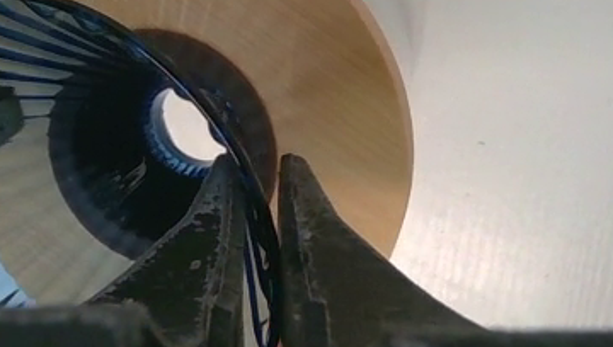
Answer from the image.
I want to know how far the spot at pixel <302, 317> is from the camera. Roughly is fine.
7 cm.
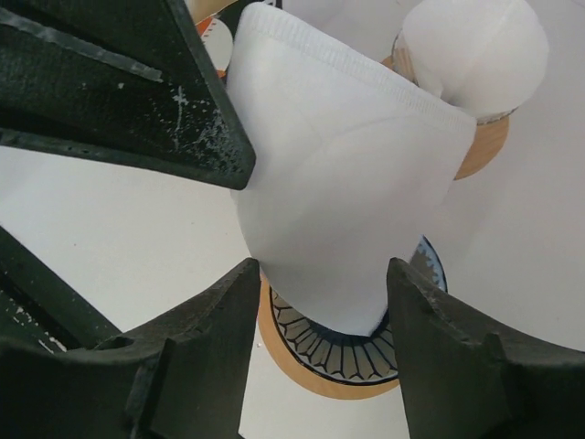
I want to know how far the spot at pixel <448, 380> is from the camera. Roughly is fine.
7 cm.
